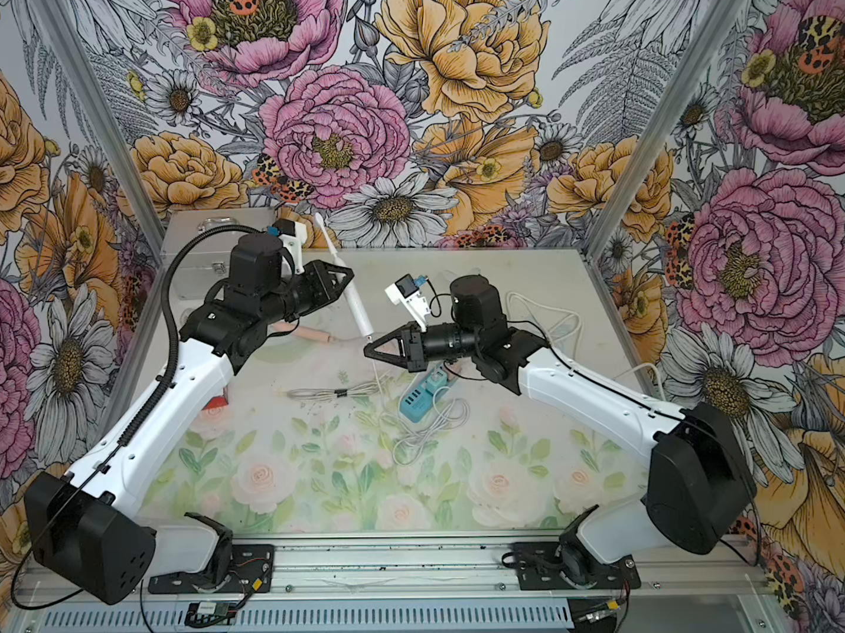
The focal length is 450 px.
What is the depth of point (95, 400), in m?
0.955
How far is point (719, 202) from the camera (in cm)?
83.8
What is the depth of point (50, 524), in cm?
39.0
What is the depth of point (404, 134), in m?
1.012
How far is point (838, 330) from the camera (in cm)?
63.1
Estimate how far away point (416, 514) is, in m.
0.821
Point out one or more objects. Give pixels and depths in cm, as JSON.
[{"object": "teal plug adapter", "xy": [436, 381], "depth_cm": 90.0}, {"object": "aluminium front rail", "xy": [316, 574], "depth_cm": 76.3}, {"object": "white power strip cord", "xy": [570, 313], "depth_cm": 109.2}]
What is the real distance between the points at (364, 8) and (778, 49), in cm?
68.3
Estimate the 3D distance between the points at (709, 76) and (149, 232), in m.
1.286
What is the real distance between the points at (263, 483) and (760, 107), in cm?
109.0
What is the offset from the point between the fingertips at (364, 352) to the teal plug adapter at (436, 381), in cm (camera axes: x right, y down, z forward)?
14.5, 7.9, 15.8
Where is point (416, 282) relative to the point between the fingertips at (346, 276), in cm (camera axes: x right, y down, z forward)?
11.2, 1.0, -3.8
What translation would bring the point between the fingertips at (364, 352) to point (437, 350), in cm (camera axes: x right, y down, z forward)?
11.1, -1.1, -5.3
